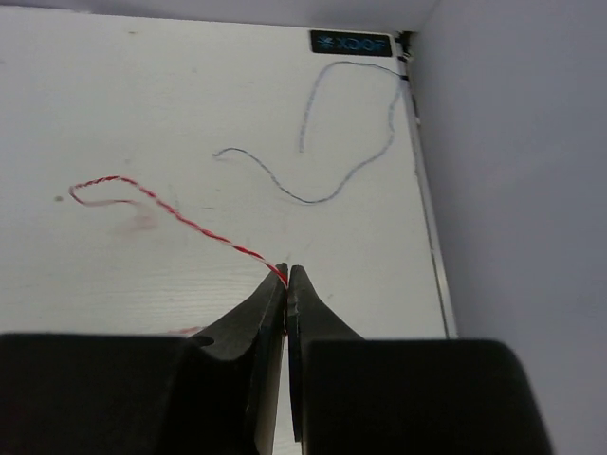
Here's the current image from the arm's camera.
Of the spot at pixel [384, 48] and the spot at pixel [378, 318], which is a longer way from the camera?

the spot at pixel [384, 48]

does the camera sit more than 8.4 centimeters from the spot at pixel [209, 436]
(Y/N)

N

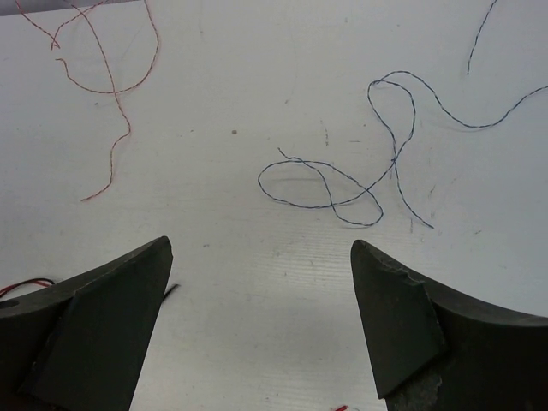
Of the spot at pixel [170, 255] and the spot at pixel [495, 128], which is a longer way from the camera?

the spot at pixel [495, 128]

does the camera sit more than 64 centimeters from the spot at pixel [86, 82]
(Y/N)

N

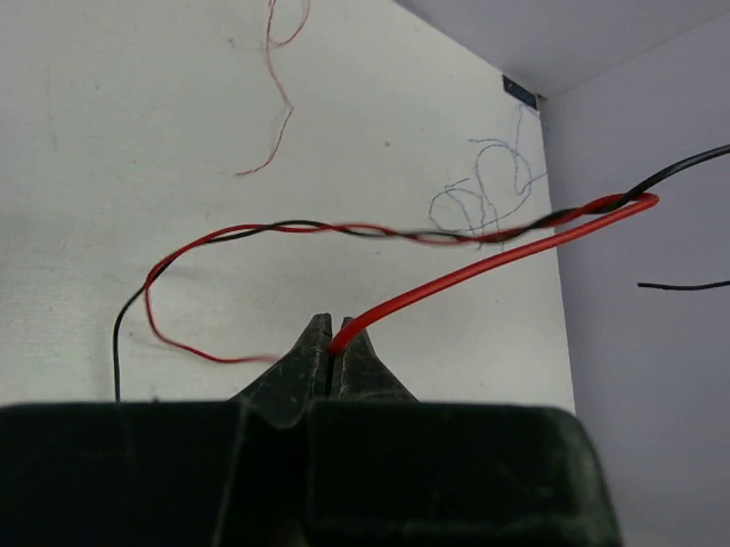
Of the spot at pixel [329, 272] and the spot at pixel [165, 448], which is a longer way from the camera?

the spot at pixel [329, 272]

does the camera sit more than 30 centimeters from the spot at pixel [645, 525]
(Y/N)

Y

